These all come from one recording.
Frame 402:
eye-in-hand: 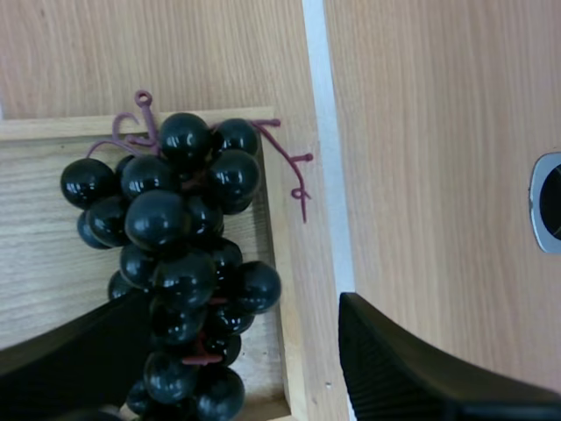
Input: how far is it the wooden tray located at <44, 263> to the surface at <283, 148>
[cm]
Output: 12.9 cm
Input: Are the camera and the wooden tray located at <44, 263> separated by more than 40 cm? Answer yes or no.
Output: no
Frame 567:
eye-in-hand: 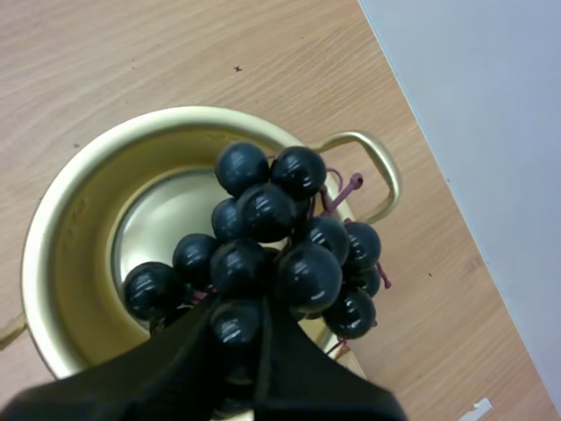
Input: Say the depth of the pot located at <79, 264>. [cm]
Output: 18.2 cm
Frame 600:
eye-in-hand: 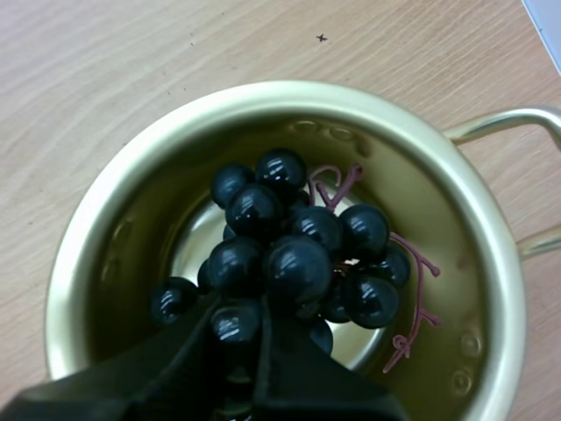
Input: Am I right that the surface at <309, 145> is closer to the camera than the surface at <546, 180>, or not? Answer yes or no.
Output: yes
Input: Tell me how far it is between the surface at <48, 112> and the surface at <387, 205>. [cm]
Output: 18.0 cm
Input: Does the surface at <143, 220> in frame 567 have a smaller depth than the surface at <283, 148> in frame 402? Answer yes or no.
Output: no
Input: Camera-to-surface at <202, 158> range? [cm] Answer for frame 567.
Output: 21.6 cm
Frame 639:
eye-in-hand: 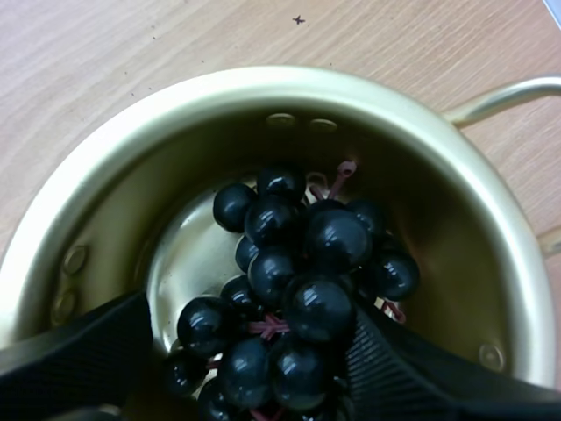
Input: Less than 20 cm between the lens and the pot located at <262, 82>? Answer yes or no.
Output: yes
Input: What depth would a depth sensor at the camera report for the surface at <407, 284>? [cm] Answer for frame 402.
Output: 20.8 cm
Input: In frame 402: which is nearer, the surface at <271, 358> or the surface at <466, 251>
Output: the surface at <271, 358>
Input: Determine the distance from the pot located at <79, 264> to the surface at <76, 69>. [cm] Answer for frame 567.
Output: 13.1 cm
